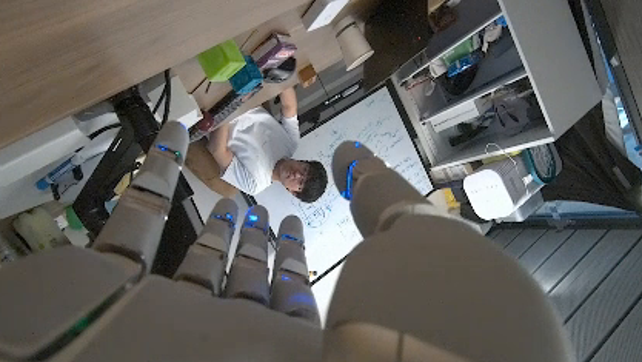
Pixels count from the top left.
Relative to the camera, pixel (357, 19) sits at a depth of 105.7 cm.
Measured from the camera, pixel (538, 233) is 257.2 cm away.
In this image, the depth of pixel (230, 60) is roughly 60.4 cm.
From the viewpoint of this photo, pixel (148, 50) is 44.4 cm away.
